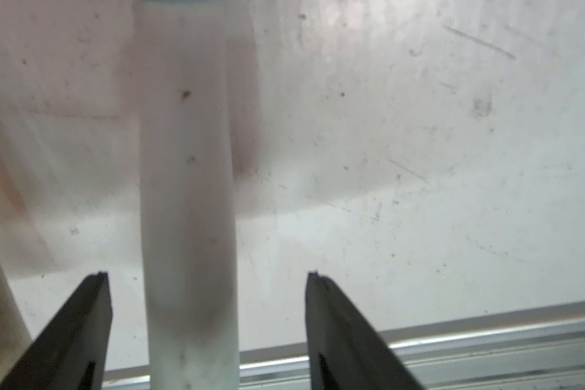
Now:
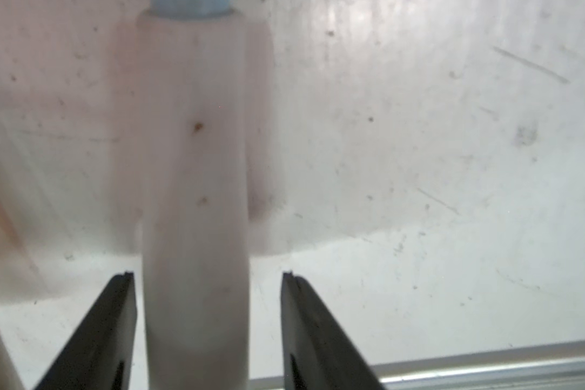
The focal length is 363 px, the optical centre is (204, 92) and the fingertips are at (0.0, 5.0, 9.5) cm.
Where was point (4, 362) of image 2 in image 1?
[17, 319]
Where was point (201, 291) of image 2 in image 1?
[190, 240]
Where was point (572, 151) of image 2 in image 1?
[524, 121]
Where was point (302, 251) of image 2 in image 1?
[287, 221]
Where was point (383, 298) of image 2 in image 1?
[365, 267]
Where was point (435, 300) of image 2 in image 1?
[412, 267]
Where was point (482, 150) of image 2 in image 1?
[444, 121]
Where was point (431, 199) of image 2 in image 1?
[402, 168]
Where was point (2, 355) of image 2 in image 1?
[15, 312]
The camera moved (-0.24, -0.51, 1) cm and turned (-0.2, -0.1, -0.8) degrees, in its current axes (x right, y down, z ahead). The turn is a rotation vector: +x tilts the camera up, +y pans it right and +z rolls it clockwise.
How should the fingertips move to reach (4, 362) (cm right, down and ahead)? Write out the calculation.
In image 1: (17, 319)
Lens distortion: small
Corrected for the turn = (17, 319) rotated by (0.2, 0.1, 0.8) degrees = (15, 314)
Disparity in y = 314 - 362 = -48 px
Pixels from centre = 314 - 92 = 222 px
Depth = (focal length * move down - pixels from centre * move ahead) / disparity = (363 * (-0.51) - 222 * 1) / (-48) = (-185.13 - 222) / (-48) = -407.13 / (-48) = 8.5 cm
Right of the camera ≈ -4.7 cm
Down from the camera ≈ 5.9 cm
Offset = (right, down, depth) - fingertips = (-4.7, 5.9, 8.5) - (0.0, 5.0, 9.5) = (-4.7, 0.9, -1.0) cm
Between the fingers? maybe
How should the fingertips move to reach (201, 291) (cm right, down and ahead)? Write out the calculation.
In image 1: (190, 240)
Lens distortion: small
Corrected for the turn = (190, 240) rotated by (0.2, 0.1, 0.8) degrees = (189, 238)
Disparity in y = 238 - 291 = -53 px
Pixels from centre = 238 - 92 = 146 px
Depth = (focal length * move down - pixels from centre * move ahead) / disparity = (363 * (-0.51) - 146 * 1) / (-53) = (-185.13 - 146) / (-53) = -331.13 / (-53) = 6.2 cm
Right of the camera ≈ -0.1 cm
Down from the camera ≈ 3.2 cm
Offset = (right, down, depth) - fingertips = (-0.1, 3.2, 6.2) - (0.0, 5.0, 9.5) = (-0.1, -1.8, -3.3) cm
Between the fingers? no
